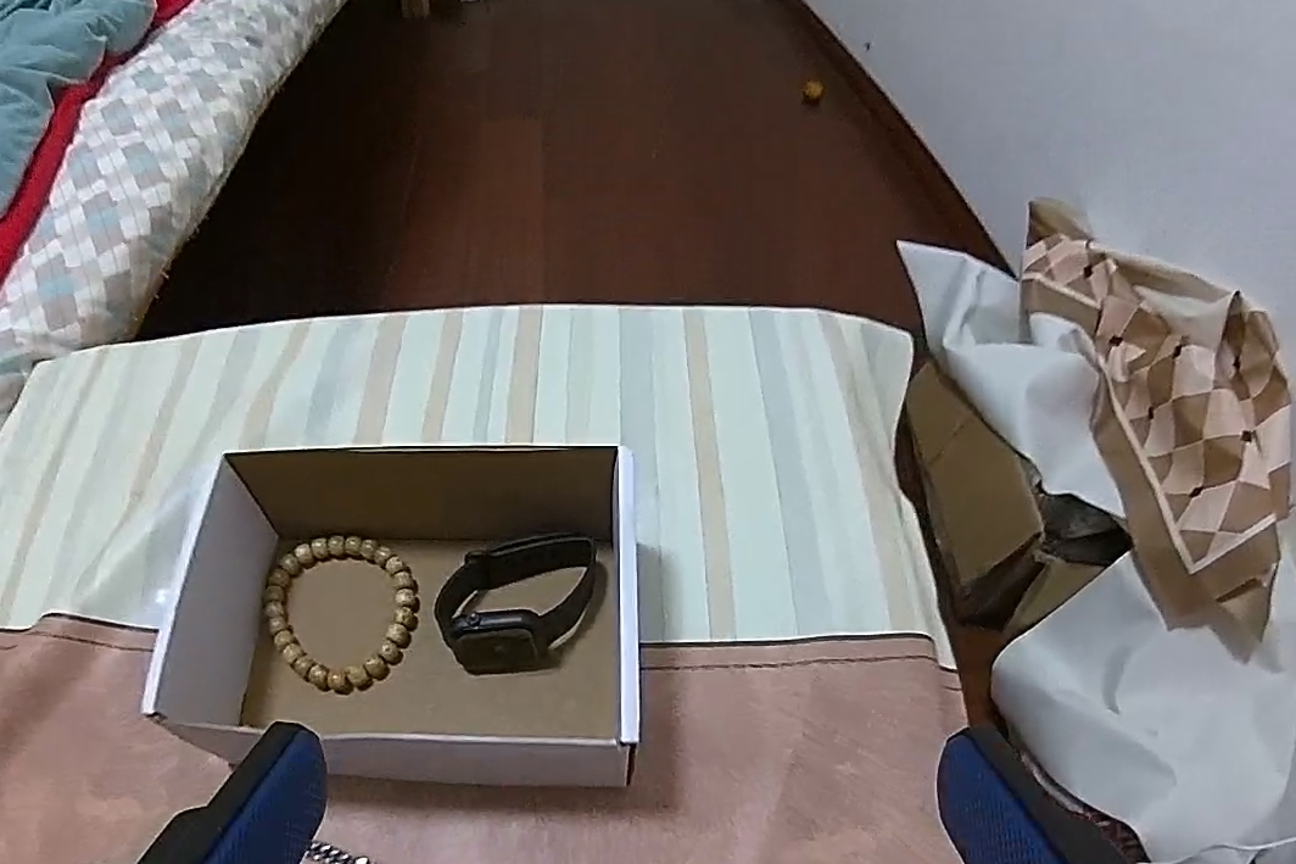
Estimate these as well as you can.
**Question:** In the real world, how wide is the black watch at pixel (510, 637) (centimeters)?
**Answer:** 6.9 centimeters

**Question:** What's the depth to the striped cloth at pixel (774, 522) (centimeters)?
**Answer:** 36.0 centimeters

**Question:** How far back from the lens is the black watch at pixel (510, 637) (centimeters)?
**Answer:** 30.0 centimeters

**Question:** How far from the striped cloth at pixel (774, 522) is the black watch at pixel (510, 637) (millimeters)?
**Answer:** 140 millimeters

